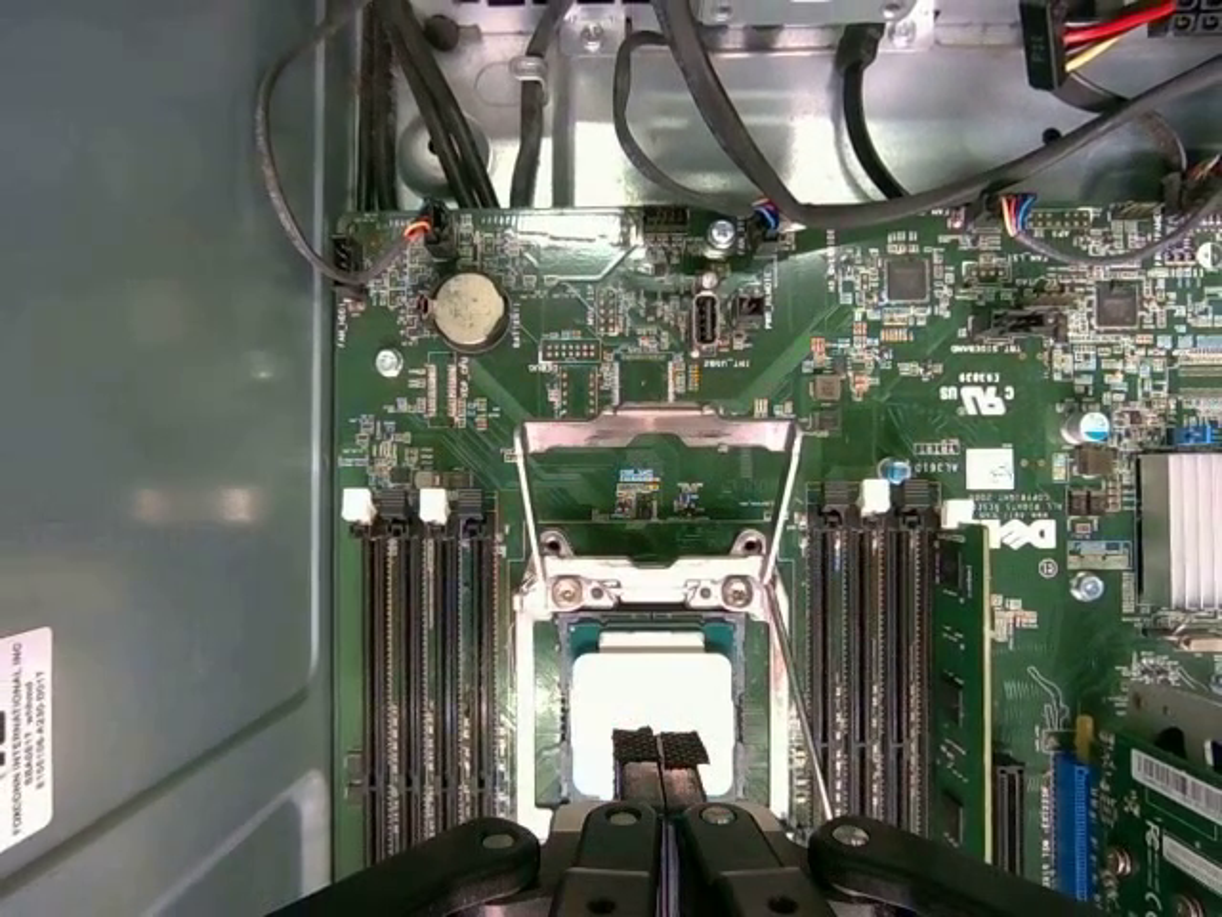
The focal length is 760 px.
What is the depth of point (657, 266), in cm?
21.4
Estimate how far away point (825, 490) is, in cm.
20.7
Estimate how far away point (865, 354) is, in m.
0.211
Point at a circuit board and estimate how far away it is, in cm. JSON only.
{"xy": [974, 621], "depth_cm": 18.1}
